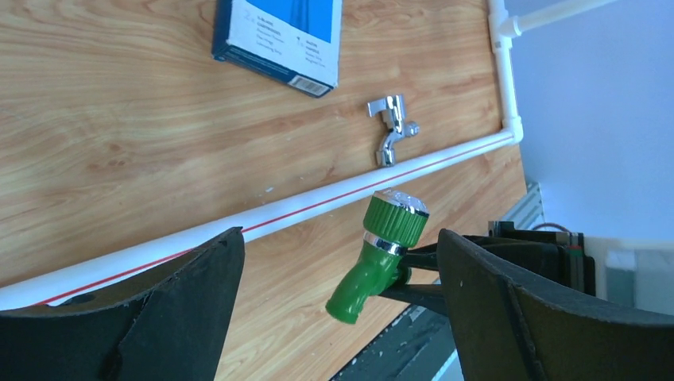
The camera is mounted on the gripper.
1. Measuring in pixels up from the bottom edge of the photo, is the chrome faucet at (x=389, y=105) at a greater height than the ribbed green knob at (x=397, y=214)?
Yes
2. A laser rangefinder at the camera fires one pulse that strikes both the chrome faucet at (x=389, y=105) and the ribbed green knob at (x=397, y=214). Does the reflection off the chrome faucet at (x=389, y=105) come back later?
Yes
